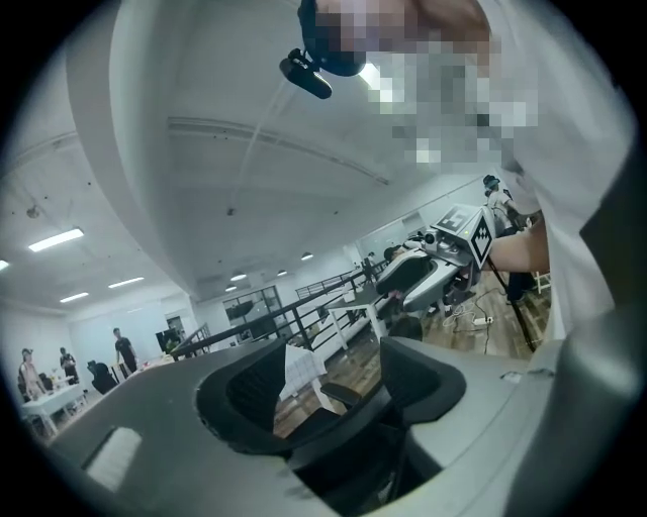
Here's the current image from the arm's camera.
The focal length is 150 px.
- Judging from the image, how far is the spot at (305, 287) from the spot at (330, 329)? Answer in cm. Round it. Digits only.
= 414
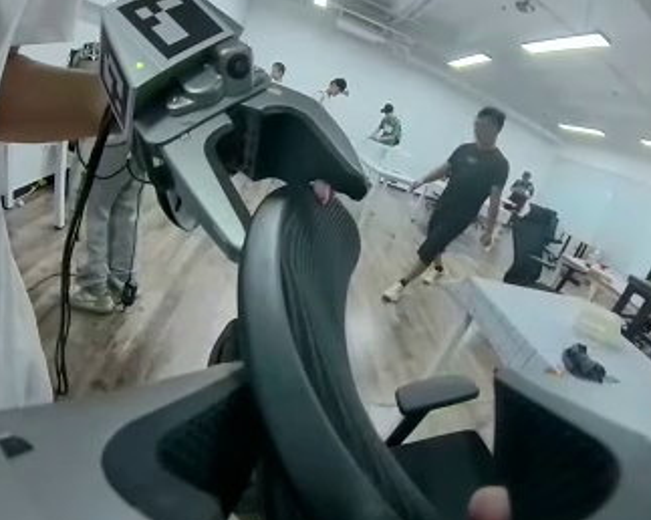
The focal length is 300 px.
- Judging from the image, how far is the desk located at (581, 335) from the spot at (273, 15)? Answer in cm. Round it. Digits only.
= 628
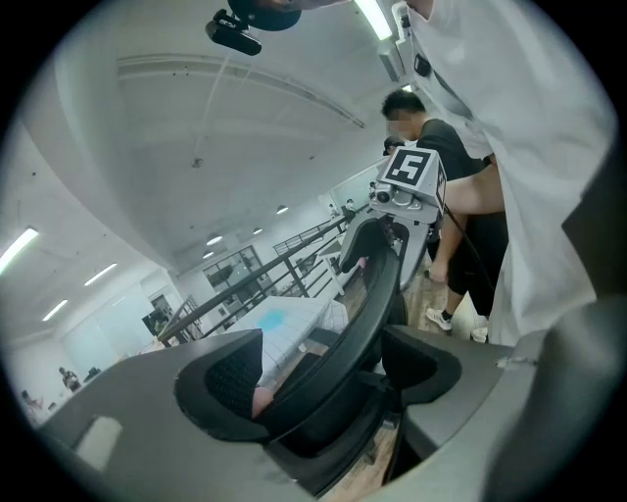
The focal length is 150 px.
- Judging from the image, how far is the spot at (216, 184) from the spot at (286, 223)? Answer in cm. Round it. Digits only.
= 334
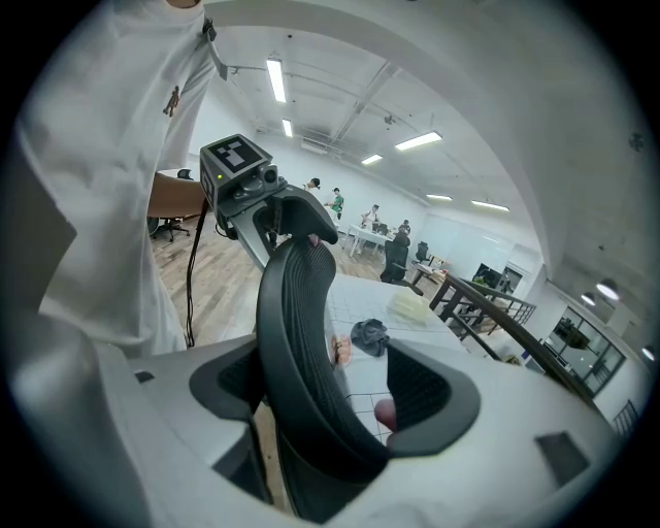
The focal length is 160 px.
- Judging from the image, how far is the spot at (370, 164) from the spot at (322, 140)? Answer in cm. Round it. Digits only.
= 188
